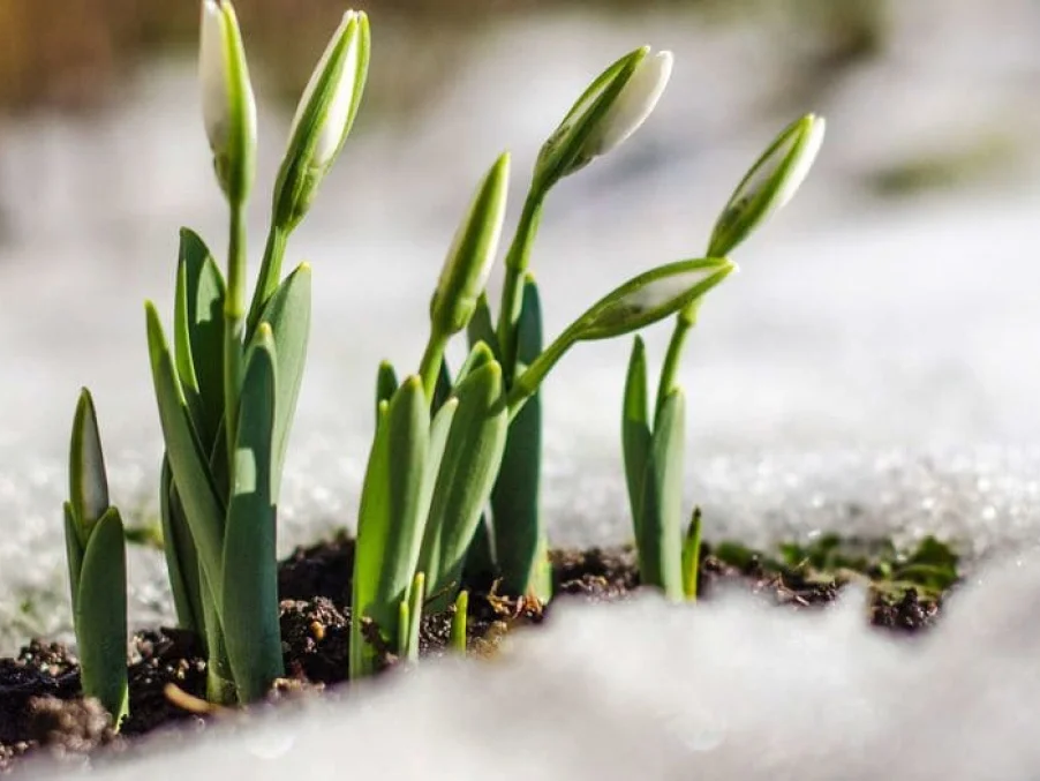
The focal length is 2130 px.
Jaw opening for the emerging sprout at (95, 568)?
Approx. 0.7 cm

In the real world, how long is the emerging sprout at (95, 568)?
Approx. 4.3 cm

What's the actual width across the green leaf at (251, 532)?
Approx. 0.6 cm

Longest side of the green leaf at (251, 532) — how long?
Approx. 4.9 cm

